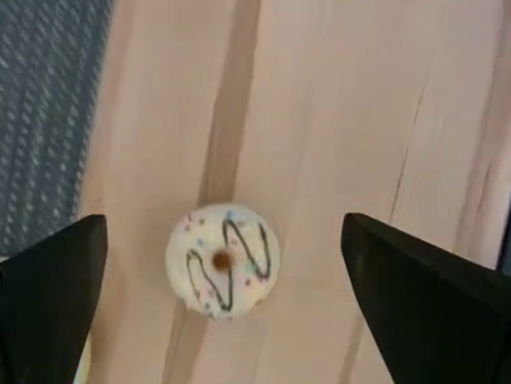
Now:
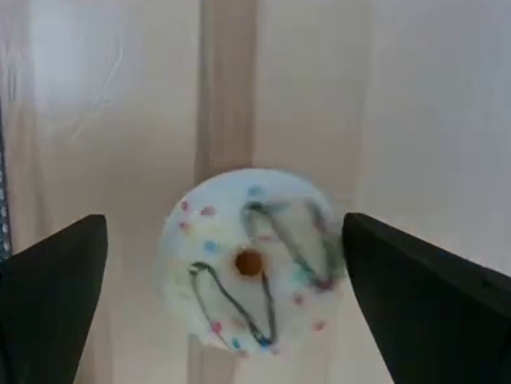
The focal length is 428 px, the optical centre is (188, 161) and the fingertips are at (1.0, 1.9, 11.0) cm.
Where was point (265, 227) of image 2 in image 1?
[233, 235]
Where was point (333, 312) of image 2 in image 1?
[267, 294]
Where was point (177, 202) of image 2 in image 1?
[185, 215]
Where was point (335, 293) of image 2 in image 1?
[269, 282]
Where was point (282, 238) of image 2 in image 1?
[242, 243]
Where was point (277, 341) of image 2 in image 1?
[232, 308]
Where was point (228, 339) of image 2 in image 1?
[203, 303]
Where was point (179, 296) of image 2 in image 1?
[178, 271]
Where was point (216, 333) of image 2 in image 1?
[197, 297]
